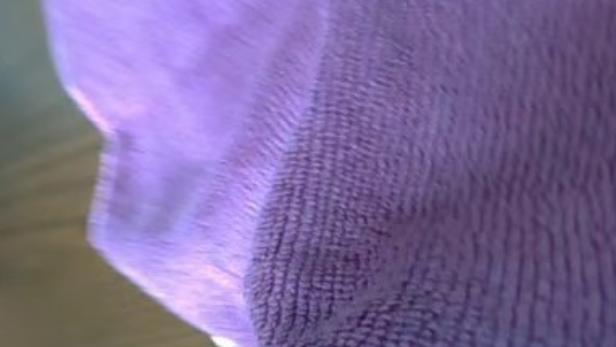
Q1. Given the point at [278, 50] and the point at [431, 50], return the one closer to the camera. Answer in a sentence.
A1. That would be the point at [431, 50].

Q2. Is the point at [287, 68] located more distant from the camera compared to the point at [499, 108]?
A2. Yes.

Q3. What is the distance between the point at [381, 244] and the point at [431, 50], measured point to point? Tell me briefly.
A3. Just about 5.1 cm.

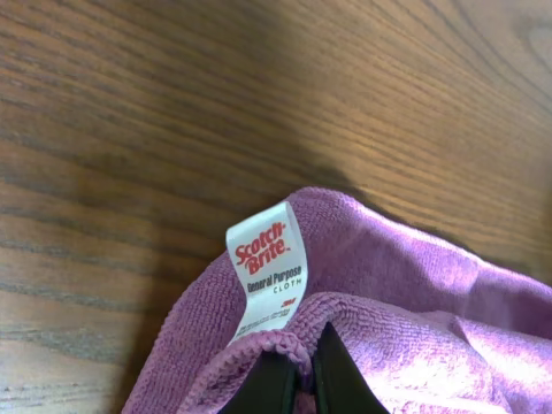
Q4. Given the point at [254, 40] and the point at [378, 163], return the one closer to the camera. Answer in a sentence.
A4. That would be the point at [254, 40].

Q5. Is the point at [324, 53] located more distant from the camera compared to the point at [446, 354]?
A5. Yes.

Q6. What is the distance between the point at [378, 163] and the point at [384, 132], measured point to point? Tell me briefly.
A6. Just about 1.8 cm.

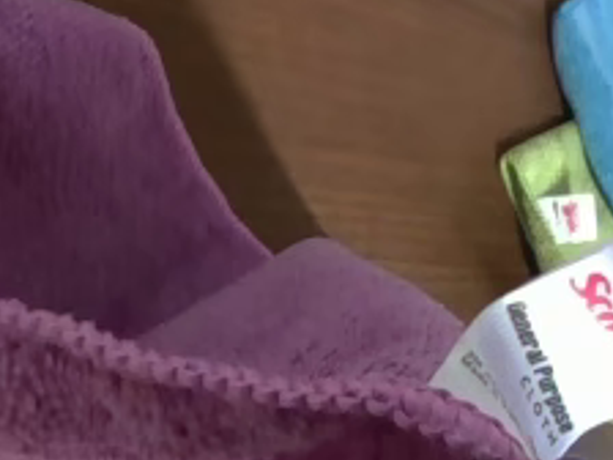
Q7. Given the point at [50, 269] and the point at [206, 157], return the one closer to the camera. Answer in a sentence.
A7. That would be the point at [50, 269].

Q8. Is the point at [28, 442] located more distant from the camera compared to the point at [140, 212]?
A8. No.

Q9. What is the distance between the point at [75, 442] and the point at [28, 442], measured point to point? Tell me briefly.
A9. Just about 0.7 cm.

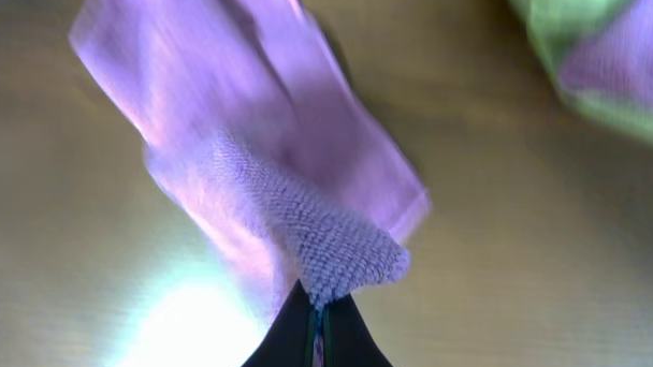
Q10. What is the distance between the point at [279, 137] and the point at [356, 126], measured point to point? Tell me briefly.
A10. Just about 5.0 cm.

